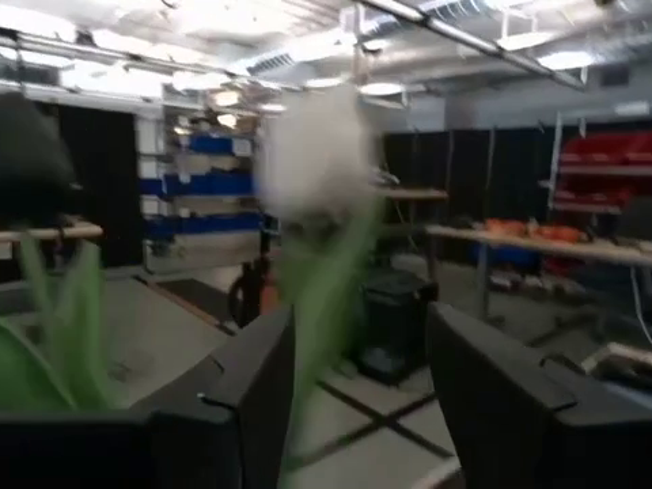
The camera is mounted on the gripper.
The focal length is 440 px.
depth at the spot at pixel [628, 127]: 369.8 centimetres
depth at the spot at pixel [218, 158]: 505.9 centimetres
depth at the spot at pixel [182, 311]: 369.2 centimetres
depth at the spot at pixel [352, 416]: 218.6 centimetres
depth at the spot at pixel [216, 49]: 494.0 centimetres
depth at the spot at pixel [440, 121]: 518.0 centimetres
